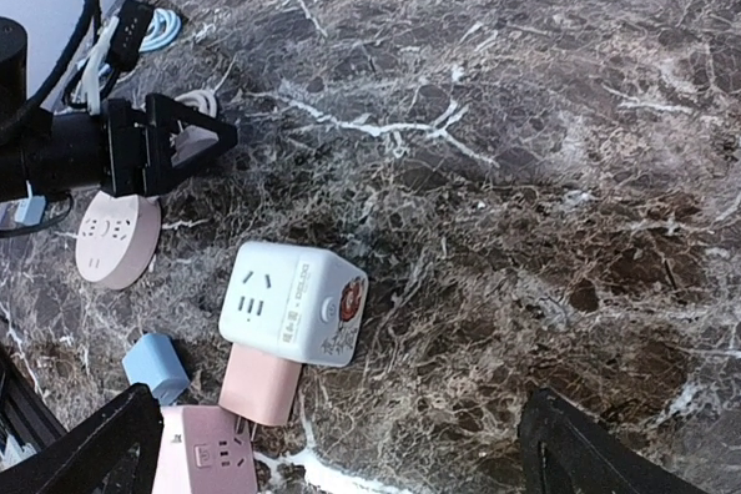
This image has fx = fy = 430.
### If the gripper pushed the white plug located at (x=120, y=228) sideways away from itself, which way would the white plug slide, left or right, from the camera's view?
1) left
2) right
1

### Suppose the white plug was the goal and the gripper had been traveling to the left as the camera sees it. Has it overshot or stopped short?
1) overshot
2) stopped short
2

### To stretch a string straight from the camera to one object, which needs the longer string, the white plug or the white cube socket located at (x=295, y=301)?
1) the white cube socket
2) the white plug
2

